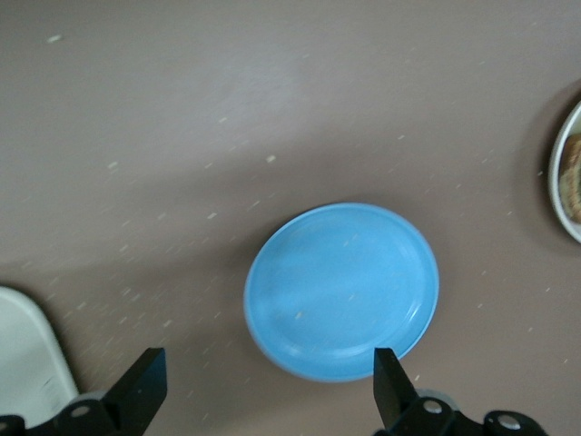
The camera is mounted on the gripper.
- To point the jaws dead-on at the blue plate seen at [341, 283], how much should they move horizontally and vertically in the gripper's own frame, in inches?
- 2.4 in right; 0.9 in down
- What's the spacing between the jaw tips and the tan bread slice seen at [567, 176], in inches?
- 14.5 in
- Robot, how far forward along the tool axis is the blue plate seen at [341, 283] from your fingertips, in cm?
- 21.0 cm
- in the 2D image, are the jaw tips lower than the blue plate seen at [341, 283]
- yes
